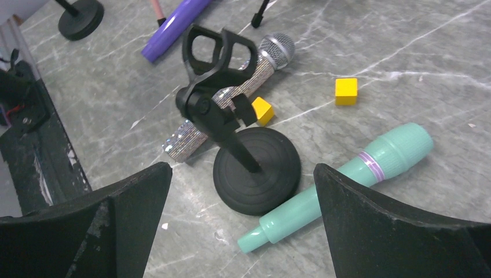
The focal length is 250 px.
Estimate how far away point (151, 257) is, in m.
0.329
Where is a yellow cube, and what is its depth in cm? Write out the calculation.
Location: (347, 84)
Endpoints: (345, 78), (345, 105)
Apparent span = 105 - 78 = 27 px
Real span: about 3.3 cm
Depth = focal length * real span / apparent span = 250 * 3.3 / 27 = 30.6 cm
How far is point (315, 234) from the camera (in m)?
0.287
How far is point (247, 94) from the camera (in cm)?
36.1
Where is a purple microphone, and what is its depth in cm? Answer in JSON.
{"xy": [154, 50], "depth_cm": 43.1}
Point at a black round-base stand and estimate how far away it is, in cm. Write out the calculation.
Location: (253, 192)
Endpoints: (219, 195), (293, 145)
Apparent span = sqrt((293 - 219)^2 + (195 - 145)^2) = 89 px
Real span: about 11.2 cm
Depth = focal length * real span / apparent span = 250 * 11.2 / 89 = 31.5 cm
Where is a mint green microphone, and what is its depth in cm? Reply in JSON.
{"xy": [399, 147], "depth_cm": 25.4}
